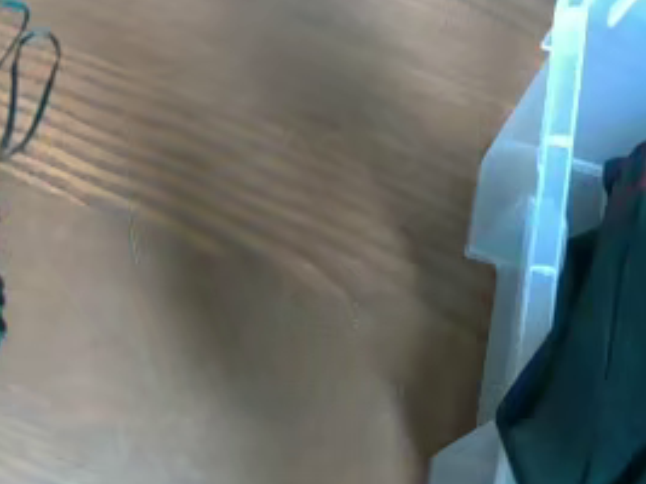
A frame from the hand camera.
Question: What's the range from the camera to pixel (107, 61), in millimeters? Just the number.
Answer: 411

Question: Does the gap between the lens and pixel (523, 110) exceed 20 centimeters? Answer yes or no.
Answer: Yes.

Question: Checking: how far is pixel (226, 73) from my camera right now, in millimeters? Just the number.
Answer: 422

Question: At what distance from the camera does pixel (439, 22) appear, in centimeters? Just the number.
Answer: 45.9

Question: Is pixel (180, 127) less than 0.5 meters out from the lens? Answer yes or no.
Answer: Yes.

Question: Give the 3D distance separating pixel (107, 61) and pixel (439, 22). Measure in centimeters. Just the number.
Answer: 19.0

